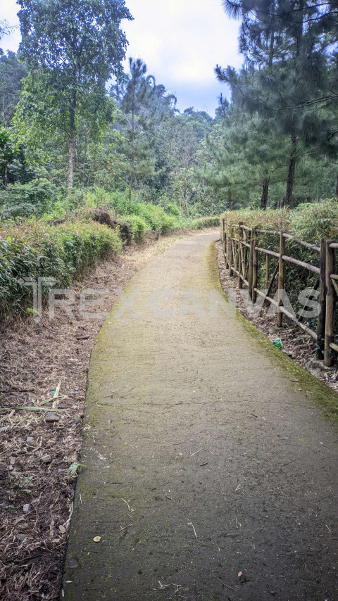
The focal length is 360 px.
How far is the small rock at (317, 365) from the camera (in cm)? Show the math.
Edges: (307, 361), (332, 370)
Actual size ≈ 26.2 cm
Apparent size = √((332 - 307)² + (370 - 361)²) = 27 px
Distance from the camera = focal length × actual size / apparent size = 360 × 26.2 / 27 = 349.3 cm
